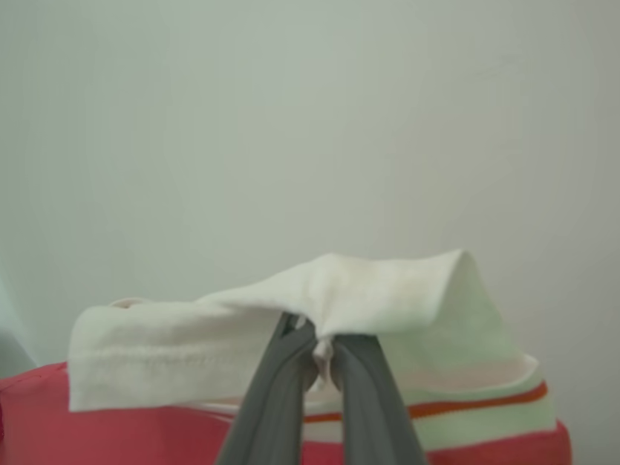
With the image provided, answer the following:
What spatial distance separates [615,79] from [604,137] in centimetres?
7.4

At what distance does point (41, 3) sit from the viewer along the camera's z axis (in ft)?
2.451

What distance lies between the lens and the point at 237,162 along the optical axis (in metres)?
0.686

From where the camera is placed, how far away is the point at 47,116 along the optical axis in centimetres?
83.1

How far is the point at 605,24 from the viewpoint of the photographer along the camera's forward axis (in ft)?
1.409

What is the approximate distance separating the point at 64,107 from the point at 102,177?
17.2cm

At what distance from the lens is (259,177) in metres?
0.677

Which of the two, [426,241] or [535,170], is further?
[426,241]

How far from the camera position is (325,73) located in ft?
1.938

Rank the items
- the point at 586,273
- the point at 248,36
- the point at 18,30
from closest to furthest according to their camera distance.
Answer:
1. the point at 586,273
2. the point at 248,36
3. the point at 18,30

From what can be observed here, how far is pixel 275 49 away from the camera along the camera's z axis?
2.015 feet

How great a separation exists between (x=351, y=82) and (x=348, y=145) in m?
0.100

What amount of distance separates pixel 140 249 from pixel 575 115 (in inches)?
33.00

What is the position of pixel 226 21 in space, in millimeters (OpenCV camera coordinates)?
(-146, -368, 634)

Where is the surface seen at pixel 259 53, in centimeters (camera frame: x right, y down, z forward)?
(-8.7, -30.9, 62.7)

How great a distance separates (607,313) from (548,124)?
0.287 m

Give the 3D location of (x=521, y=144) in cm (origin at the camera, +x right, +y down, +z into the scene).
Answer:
(30.4, -12.7, 50.3)

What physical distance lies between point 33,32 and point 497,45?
0.908 meters

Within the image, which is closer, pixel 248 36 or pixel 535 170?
pixel 535 170

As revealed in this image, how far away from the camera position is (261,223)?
70.0 centimetres

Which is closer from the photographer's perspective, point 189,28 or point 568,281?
point 568,281

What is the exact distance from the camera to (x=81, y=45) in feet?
2.441

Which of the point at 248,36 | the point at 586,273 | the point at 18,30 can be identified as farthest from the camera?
the point at 18,30
